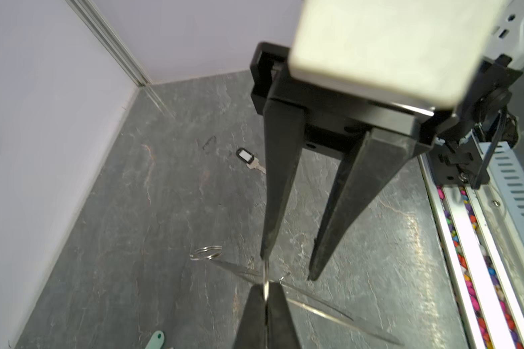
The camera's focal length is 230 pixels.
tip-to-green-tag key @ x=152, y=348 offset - 16.9 centimetres left, 30.1 centimetres down, 13.1 centimetres forward
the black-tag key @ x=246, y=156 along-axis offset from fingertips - 38.2 centimetres
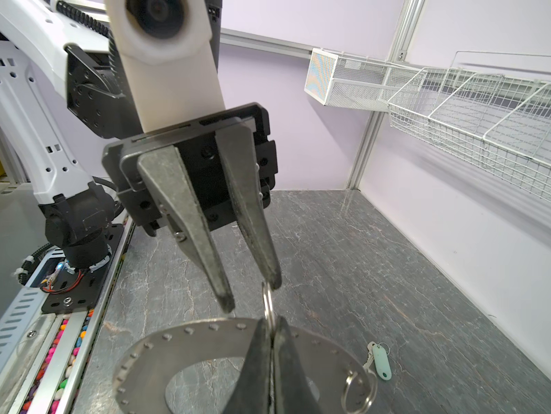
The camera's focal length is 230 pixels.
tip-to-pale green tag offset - 17.8 centimetres right, 28.9 centimetres down, 16.1 centimetres forward
